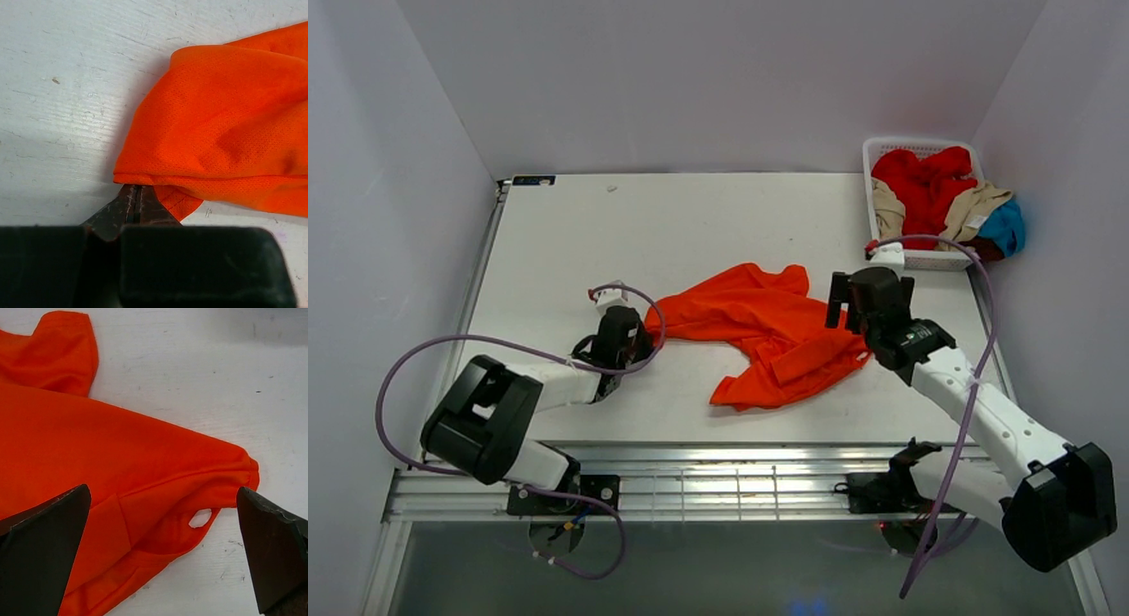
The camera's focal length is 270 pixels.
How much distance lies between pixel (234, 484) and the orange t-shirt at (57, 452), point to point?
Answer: about 0.169 metres
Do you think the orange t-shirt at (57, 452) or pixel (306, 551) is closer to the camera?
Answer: pixel (306, 551)
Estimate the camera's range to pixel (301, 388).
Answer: about 0.278 metres
